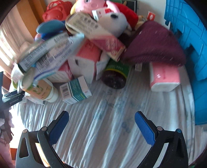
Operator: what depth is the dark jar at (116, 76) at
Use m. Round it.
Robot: 0.14 meters
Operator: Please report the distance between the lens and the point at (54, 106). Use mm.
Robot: 174 millimeters
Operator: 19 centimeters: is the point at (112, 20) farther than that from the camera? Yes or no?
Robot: no
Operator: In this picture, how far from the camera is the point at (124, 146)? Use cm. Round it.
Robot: 12 centimeters
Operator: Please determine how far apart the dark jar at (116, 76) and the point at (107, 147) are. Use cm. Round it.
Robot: 14 centimeters
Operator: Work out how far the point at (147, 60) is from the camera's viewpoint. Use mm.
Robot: 70 millimeters
